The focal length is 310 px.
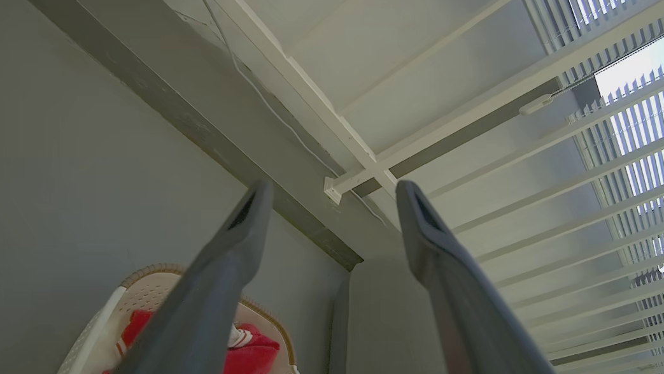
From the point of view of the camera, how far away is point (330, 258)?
0.934 metres

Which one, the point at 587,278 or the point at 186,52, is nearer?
the point at 186,52

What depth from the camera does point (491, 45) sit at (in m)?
0.888

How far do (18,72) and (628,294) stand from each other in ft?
6.641

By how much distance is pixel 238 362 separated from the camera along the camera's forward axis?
16.02 inches

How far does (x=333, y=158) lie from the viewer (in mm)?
1120

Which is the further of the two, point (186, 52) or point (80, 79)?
point (186, 52)

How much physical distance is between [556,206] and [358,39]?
912 mm

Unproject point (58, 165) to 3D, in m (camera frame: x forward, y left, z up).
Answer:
(0.453, 0.424, 0.033)

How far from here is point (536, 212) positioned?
3.745 ft

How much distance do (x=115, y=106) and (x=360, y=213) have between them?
2.524 feet

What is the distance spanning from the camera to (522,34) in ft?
2.822

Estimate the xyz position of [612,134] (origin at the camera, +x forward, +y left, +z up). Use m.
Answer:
(0.885, -0.814, 0.153)

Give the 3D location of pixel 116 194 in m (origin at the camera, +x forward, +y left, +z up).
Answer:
(0.508, 0.365, -0.013)

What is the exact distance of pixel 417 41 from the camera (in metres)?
0.894

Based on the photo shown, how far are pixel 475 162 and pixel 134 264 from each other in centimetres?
105.7

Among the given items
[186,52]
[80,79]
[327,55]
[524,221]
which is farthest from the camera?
[524,221]

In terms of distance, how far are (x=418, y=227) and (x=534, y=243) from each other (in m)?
1.206

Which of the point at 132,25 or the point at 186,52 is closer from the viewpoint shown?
the point at 132,25

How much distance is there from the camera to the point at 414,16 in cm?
85.2

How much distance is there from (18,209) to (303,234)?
609 mm

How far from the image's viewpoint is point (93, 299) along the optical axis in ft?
1.374

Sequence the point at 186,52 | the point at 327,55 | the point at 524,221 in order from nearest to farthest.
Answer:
the point at 186,52 → the point at 327,55 → the point at 524,221
